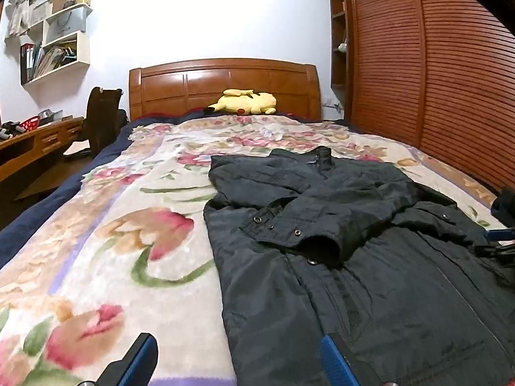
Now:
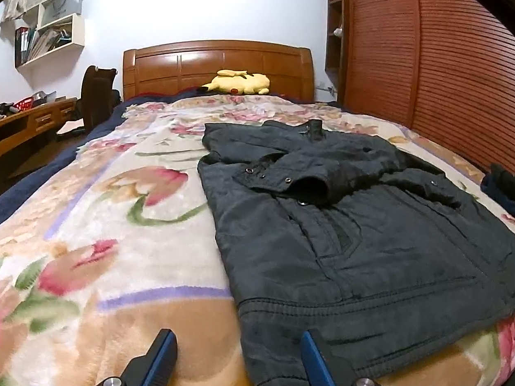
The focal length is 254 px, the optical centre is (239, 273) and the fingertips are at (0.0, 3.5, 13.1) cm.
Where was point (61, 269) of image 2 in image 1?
[68, 338]
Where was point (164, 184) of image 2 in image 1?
[169, 232]
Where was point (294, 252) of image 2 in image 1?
[303, 338]
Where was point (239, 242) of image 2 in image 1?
[247, 325]
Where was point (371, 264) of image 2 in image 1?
[380, 349]
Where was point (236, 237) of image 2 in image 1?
[243, 317]
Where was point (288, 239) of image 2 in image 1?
[297, 322]
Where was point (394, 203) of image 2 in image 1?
[407, 254]
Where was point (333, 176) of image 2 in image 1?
[345, 232]
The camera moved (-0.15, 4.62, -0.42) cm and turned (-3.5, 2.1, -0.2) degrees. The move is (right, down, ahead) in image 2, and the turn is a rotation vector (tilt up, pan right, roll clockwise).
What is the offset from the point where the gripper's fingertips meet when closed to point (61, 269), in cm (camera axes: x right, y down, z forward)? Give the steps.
In image 1: (68, 338)
Lens distortion: too large to triangulate
Estimated depth ≈ 17.3 cm
Right of the camera ≈ -14.7 cm
Down from the camera ≈ -0.4 cm
From the fingertips = (right, down, depth) - fingertips = (-14.7, -0.4, 17.3) - (0.0, 3.5, 13.1) = (-14.7, -3.9, 4.2) cm
Between the fingers? no
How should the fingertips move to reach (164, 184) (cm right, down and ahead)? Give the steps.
In image 1: (169, 232)
Lens distortion: too large to triangulate
Estimated depth ≈ 30.7 cm
Right of the camera ≈ -9.9 cm
Down from the camera ≈ -11.7 cm
From the fingertips = (right, down, depth) - fingertips = (-9.9, -11.7, 30.7) - (0.0, 3.5, 13.1) = (-9.9, -15.2, 17.6) cm
Between the fingers? no
